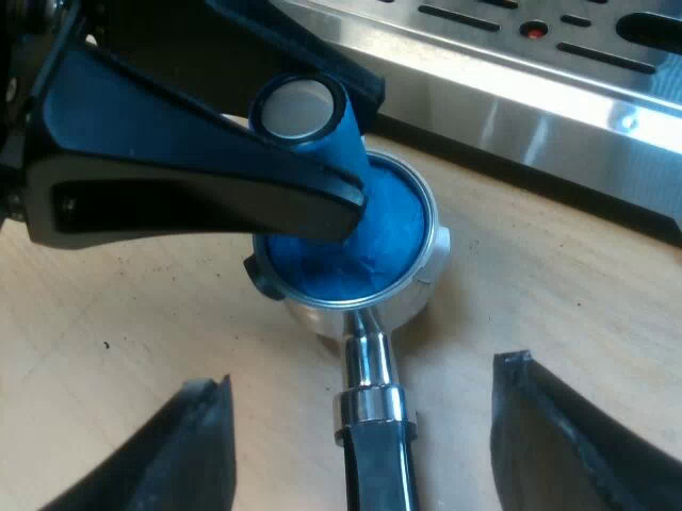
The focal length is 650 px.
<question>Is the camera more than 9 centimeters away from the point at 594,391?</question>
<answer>Yes.</answer>
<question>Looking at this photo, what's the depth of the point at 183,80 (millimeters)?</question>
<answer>174</answer>
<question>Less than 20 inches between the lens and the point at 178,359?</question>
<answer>Yes.</answer>
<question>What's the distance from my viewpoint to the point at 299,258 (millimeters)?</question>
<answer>193</answer>
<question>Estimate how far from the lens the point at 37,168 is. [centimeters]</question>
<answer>12.5</answer>
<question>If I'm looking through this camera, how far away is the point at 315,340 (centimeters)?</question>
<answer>25.2</answer>
